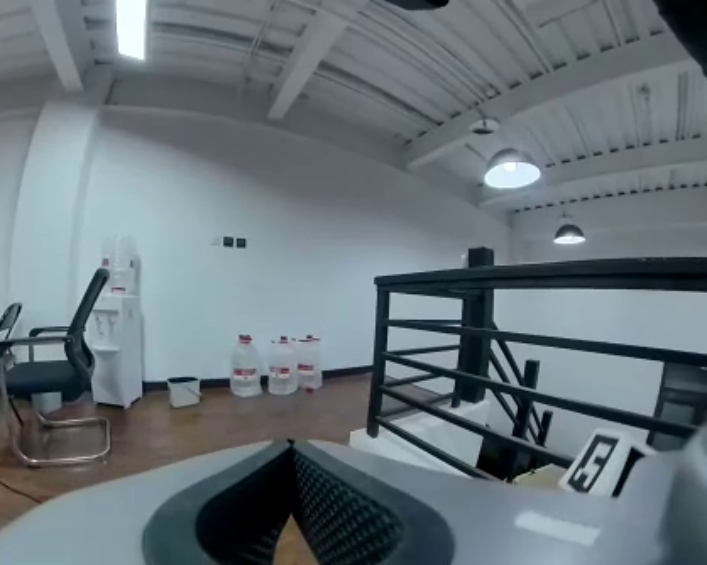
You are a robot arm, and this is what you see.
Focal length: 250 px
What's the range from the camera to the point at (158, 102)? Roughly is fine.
roughly 1.4 m
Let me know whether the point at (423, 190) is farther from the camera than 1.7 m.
yes
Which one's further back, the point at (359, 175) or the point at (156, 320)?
the point at (359, 175)
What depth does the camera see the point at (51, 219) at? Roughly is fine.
roughly 0.9 m
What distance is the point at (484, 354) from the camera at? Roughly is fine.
roughly 1.4 m
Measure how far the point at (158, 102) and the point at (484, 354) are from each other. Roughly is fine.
roughly 2.7 m
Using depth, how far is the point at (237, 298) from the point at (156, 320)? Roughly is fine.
roughly 0.6 m
